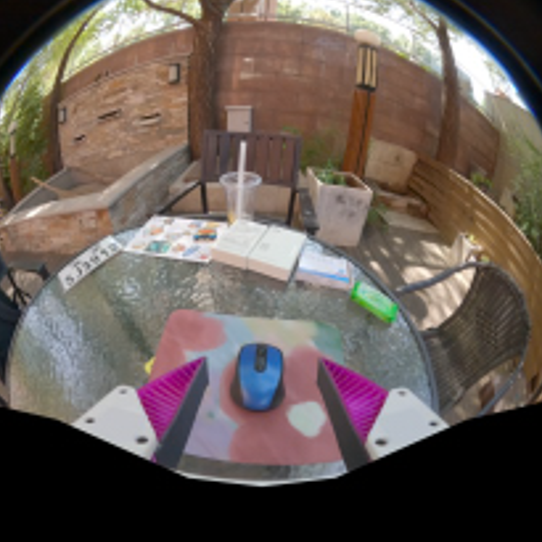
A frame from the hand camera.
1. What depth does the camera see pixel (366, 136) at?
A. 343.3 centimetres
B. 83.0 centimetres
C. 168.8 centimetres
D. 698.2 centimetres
C.
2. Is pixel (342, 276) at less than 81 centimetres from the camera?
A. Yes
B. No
A.
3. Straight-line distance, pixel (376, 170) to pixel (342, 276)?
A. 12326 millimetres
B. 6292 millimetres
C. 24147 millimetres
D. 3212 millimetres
D.
